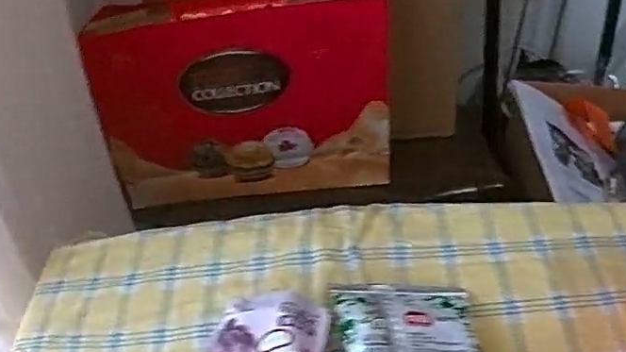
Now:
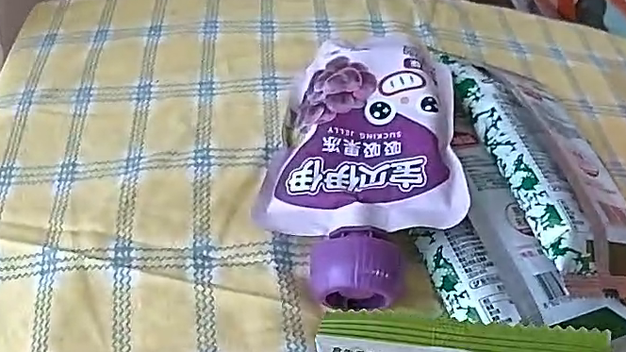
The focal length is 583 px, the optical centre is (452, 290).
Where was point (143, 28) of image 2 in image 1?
[124, 277]
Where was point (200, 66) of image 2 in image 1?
[158, 314]
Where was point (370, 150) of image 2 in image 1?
out of view
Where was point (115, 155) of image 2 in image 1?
out of view
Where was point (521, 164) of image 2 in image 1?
out of view
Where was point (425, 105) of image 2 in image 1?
out of view
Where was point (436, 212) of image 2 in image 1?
out of view
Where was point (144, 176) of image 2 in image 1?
out of view
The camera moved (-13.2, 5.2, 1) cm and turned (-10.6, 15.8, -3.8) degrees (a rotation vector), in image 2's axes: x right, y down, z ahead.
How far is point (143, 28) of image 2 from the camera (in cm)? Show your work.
Same point in image 1: (124, 277)
Lens distortion: too large to triangulate
Depth by eye ~ 24.3 cm
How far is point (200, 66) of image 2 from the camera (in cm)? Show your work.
Same point in image 1: (158, 314)
Lens distortion: too large to triangulate
Depth by eye ~ 24.1 cm
